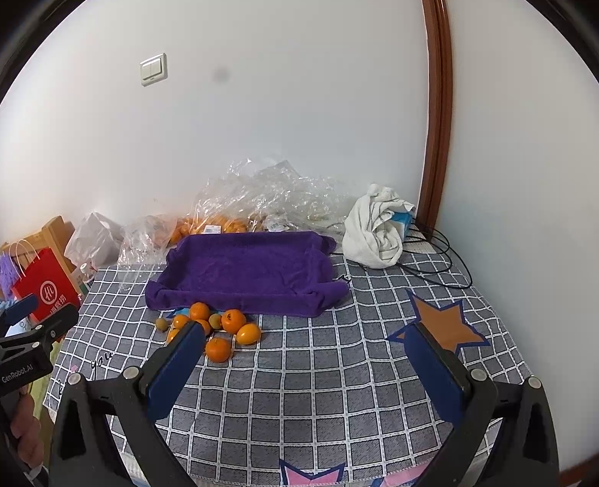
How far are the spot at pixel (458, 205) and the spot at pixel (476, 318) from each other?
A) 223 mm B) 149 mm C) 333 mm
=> C
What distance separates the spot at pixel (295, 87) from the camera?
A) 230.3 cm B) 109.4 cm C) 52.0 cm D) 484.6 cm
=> C
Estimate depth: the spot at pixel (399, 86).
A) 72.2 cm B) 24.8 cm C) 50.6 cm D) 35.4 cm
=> C
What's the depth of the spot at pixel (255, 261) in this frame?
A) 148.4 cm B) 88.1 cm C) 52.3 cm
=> C
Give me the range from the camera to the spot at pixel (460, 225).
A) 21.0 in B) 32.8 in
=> A
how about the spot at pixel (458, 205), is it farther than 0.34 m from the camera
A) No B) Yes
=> B
